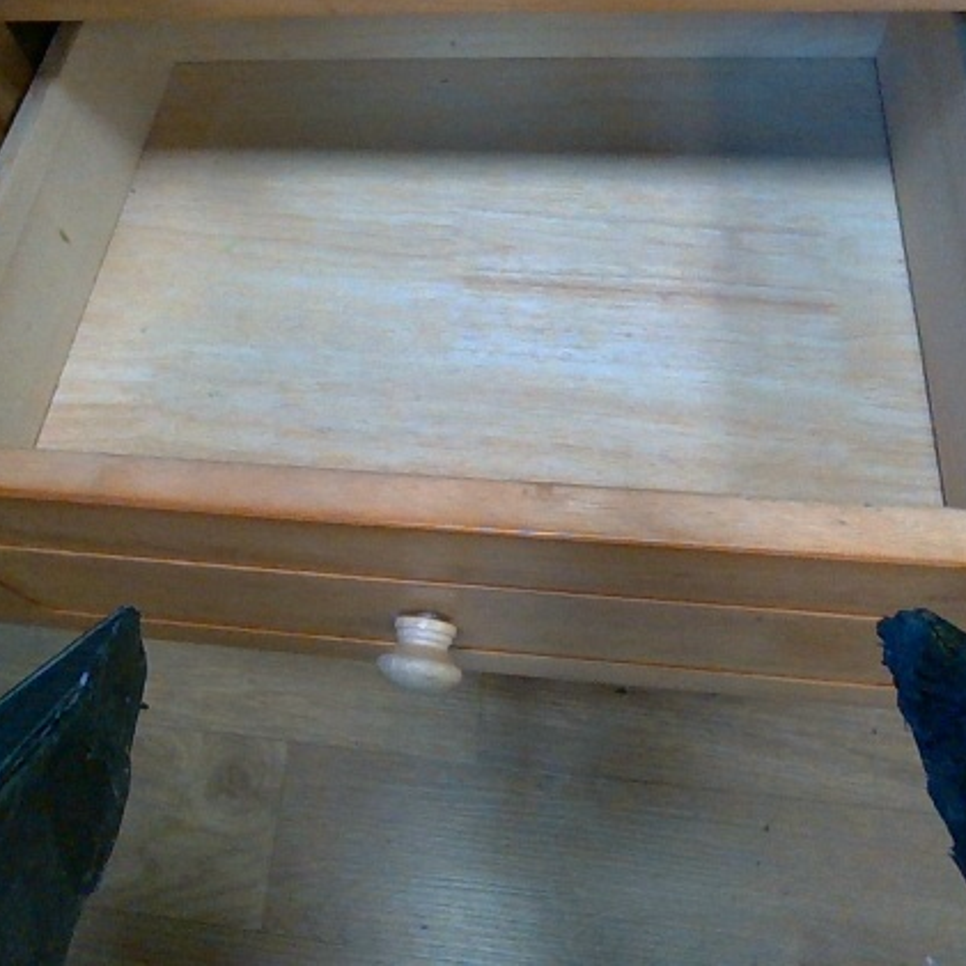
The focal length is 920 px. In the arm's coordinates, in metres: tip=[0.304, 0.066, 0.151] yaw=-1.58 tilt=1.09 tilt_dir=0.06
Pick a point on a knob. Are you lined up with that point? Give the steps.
Knob: at (423, 652)
Spot straight below the gripper: (552, 927)
Error right in the picture: about -0.029 m
Error up in the picture: about 0.048 m
Picture right, in the arm's axes = (cos(yaw), sin(yaw)) = (cos(-1.58), sin(-1.58)) = (-0.009, -1.000)
Picture up, in the arm's axes = (-sin(yaw), cos(yaw)) = (1.000, -0.009)
Move = error right * picture right + error up * picture up = -0.029 * (-0.009, -1.000) + 0.048 * (1.000, -0.009) = (0.048, 0.029) m
Goal = tip + move = (0.304, 0.066) + (0.048, 0.029) = (0.352, 0.095) m
Distance to move = sqrt(0.048^2 + 0.029^2) = 0.056 m
Lined up (within 0.02 m)? 0.056 >= 0.02, so no
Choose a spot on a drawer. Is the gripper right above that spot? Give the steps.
Drawer: at (384, 519)
Spot straight below the gripper: (552, 927)
Error right in the picture: about -0.031 m
Error up in the picture: about 0.060 m
Picture right, in the arm's axes = (cos(yaw), sin(yaw)) = (cos(-1.58), sin(-1.58)) = (-0.009, -1.000)
Picture up, in the arm's axes = (-sin(yaw), cos(yaw)) = (1.000, -0.009)
Move = error right * picture right + error up * picture up = -0.031 * (-0.009, -1.000) + 0.060 * (1.000, -0.009) = (0.060, 0.030) m
Goal = tip + move = (0.304, 0.066) + (0.060, 0.030) = (0.364, 0.096) m
Distance to move = sqrt(0.060^2 + 0.030^2) = 0.067 m
Lined up (within 0.02 m)? 0.067 >= 0.02, so no
